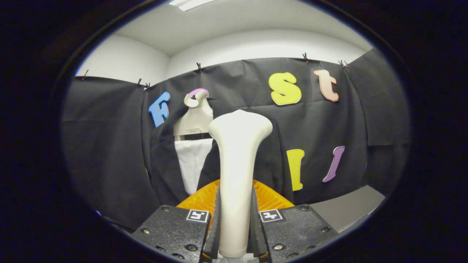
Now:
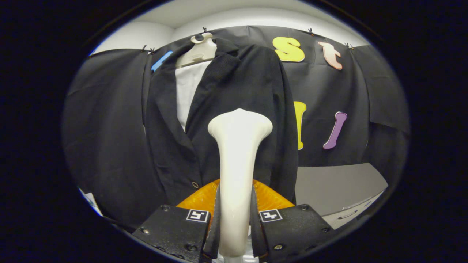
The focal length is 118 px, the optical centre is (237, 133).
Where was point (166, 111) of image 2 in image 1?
[172, 187]
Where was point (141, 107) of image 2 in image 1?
[140, 150]
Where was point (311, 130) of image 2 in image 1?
[310, 171]
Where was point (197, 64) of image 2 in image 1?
[194, 140]
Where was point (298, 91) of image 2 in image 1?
[296, 138]
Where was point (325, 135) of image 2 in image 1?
[323, 171]
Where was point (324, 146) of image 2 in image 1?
[324, 180]
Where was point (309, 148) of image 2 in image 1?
[309, 186]
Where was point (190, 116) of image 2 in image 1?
hidden
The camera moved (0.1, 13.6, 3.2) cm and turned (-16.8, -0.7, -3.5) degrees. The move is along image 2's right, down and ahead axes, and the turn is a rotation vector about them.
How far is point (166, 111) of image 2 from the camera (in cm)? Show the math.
Match in image 1: (172, 187)
Lens distortion: too large to triangulate
Estimated depth ≈ 24.8 cm
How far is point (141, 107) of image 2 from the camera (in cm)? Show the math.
Match in image 1: (140, 150)
Lens distortion: too large to triangulate
Estimated depth ≈ 66.7 cm
